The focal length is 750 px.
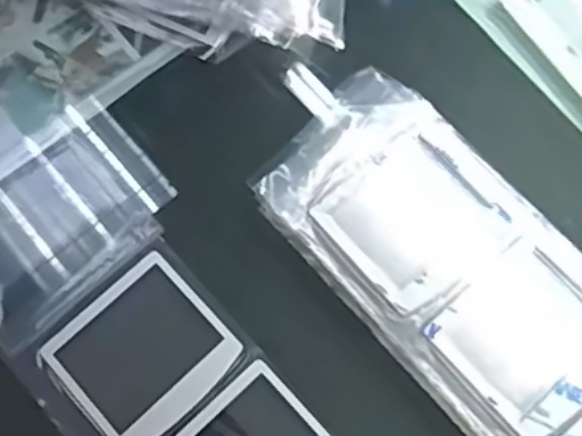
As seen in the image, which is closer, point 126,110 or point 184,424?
point 184,424

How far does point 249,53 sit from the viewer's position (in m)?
0.365

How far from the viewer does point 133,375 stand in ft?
1.025

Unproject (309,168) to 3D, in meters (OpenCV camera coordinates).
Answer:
(0.007, -0.022, 0.337)

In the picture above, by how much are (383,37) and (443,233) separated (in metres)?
0.108

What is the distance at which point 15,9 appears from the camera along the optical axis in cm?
36.0

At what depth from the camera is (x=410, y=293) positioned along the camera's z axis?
32.2cm

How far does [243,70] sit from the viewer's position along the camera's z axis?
1.199 ft

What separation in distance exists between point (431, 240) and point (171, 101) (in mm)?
138

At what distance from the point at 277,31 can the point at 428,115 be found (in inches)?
3.28

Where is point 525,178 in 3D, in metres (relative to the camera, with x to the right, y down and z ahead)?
(0.107, -0.019, 0.367)

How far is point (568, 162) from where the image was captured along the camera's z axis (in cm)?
37.0

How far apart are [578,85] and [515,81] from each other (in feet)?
0.097

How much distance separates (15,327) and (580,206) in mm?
259

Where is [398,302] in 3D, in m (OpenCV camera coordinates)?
(0.043, 0.035, 0.321)

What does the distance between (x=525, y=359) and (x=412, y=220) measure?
2.76 inches

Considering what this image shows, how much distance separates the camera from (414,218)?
0.332 m

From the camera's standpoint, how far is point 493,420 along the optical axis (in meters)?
0.315

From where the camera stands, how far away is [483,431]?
1.039 feet
